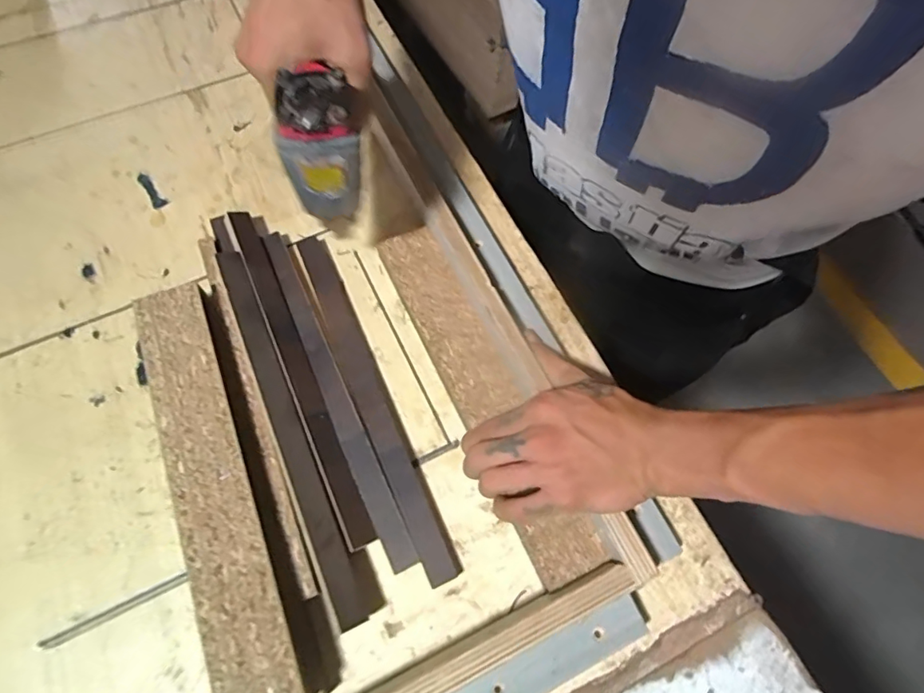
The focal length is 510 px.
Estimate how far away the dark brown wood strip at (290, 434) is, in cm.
39.7
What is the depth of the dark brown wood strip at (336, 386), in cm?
41.1
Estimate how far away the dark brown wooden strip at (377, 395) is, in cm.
41.1
